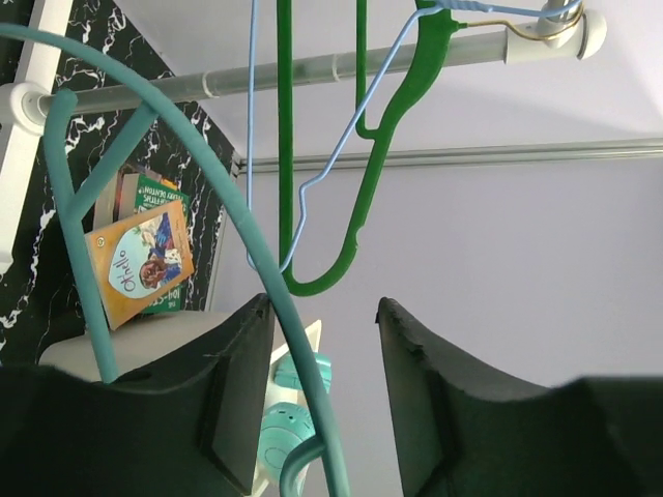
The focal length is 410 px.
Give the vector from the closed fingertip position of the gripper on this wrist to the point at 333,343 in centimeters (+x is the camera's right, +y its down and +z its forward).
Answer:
(0.2, 17.5, 71.4)

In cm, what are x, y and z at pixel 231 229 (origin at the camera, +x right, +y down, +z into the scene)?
(-23.6, -5.3, 93.8)

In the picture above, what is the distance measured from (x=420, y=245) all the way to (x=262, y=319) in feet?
2.564

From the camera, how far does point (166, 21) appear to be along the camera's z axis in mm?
627

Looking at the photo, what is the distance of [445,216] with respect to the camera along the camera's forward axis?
0.878 m

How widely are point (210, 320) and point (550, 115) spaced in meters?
0.717

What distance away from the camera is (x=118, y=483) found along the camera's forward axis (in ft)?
0.155

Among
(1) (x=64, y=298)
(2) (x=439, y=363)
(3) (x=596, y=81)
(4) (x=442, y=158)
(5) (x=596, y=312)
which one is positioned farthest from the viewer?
(4) (x=442, y=158)

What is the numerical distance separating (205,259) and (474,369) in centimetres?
80.6

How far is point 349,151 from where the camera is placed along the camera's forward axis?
37.34 inches

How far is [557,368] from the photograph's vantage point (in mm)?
745

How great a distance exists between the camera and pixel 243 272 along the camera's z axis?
3.175 ft

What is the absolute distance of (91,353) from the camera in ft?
1.570

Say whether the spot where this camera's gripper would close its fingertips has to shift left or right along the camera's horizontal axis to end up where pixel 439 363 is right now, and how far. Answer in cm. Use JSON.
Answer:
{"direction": "right", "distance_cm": 2.5}

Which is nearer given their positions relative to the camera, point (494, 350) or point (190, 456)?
point (190, 456)

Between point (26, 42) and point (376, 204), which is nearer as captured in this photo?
point (26, 42)

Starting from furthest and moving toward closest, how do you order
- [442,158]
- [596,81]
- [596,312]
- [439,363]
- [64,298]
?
[442,158], [596,312], [596,81], [64,298], [439,363]

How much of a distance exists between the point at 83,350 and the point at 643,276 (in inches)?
36.61

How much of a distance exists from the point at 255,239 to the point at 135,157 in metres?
0.591

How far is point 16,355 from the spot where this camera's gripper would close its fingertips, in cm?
48.5

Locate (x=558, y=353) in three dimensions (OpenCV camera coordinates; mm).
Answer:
(424, 190, 751)

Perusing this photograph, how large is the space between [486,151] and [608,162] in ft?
0.798

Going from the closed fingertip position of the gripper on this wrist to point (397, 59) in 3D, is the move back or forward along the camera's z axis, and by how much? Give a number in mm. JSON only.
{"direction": "forward", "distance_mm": 164}

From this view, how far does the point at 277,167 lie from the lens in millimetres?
1001

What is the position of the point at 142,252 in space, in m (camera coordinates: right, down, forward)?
(-0.271, 0.000, 0.571)

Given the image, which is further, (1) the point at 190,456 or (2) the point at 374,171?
(2) the point at 374,171

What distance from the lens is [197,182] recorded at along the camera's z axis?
0.803 meters
